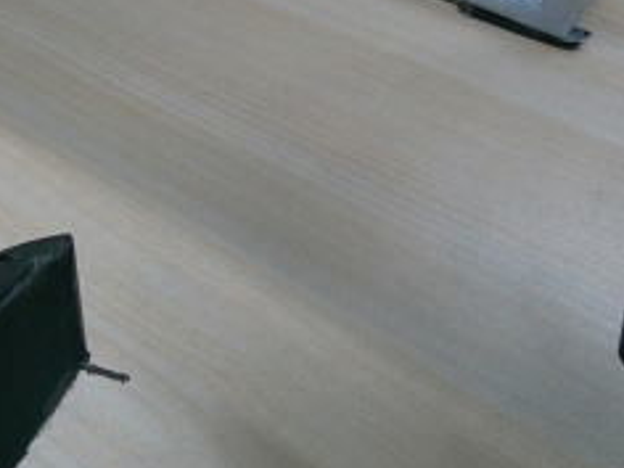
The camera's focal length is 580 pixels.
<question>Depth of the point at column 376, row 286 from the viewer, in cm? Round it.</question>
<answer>15</answer>
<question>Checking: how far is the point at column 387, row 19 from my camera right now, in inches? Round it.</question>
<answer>7</answer>
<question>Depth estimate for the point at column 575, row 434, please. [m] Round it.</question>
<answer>0.13</answer>
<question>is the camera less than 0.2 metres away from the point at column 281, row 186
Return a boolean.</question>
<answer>True</answer>
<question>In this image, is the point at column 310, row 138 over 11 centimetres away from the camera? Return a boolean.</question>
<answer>True</answer>
